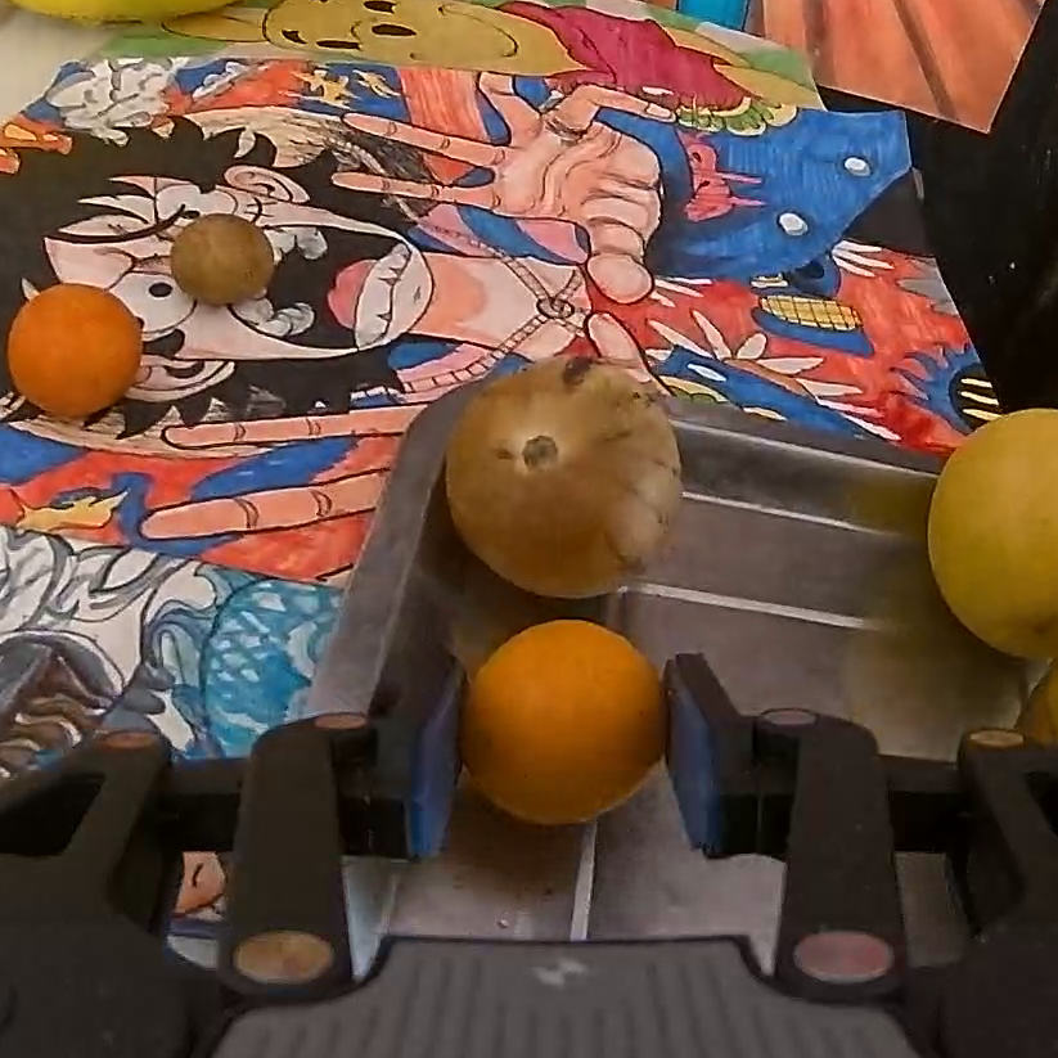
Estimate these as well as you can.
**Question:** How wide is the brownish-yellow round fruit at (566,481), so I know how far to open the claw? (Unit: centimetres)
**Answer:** 5

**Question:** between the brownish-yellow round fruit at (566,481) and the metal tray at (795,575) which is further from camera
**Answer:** metal tray

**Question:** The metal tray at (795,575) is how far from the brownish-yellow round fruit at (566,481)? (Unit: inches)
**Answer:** 3

